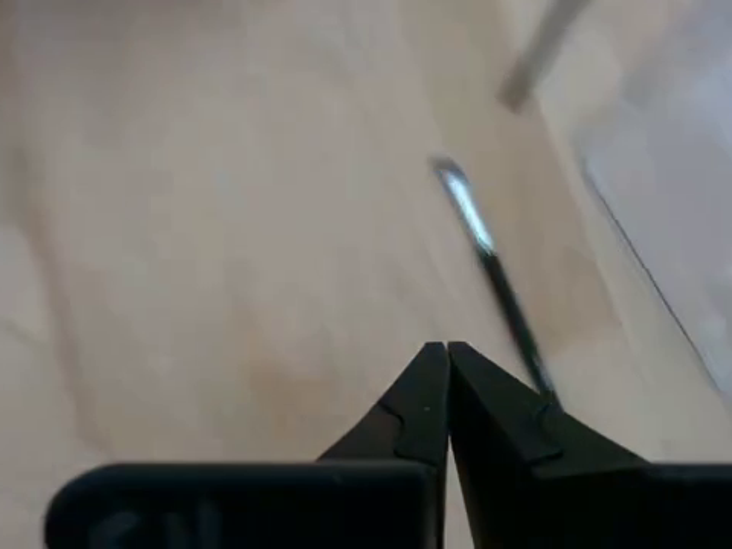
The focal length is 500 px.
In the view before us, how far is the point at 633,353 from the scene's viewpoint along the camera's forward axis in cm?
19.0

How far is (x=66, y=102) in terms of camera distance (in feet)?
0.56

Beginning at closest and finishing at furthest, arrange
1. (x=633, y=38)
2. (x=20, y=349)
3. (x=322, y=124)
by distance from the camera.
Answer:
(x=20, y=349), (x=322, y=124), (x=633, y=38)

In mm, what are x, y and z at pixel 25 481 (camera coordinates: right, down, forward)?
(-99, 60, 149)

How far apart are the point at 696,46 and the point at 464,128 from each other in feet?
0.43

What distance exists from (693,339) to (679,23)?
149 mm

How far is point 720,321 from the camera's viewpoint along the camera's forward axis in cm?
20.0

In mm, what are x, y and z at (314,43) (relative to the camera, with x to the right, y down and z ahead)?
(-19, -88, 191)

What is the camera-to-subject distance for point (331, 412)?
16.7 centimetres

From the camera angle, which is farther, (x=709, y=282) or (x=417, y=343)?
(x=709, y=282)

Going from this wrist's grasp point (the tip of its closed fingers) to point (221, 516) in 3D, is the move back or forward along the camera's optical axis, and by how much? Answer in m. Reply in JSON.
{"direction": "back", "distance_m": 0.071}

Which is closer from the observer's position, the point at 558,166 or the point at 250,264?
the point at 250,264

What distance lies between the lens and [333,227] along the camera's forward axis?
0.589 feet

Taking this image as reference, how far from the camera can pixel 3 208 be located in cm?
16.2

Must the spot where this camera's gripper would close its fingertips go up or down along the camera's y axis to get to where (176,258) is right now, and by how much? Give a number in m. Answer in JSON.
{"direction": "up", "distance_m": 0.025}

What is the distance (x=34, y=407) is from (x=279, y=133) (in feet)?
0.39

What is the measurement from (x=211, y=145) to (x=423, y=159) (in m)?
0.08

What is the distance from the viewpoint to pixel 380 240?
182 millimetres

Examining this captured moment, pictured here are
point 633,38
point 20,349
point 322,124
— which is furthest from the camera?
point 633,38

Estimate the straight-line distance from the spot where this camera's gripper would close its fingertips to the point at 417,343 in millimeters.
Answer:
69

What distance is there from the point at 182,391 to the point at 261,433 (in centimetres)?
2.9

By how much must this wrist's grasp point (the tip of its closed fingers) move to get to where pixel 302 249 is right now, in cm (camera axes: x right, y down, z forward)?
(-3.9, -2.8, 6.8)

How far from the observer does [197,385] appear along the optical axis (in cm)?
16.2

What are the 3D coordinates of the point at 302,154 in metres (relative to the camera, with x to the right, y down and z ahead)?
(-0.023, -0.044, 0.182)

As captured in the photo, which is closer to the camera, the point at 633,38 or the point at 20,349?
the point at 20,349

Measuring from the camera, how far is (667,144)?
21.1 cm

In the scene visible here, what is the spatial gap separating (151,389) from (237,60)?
119 mm
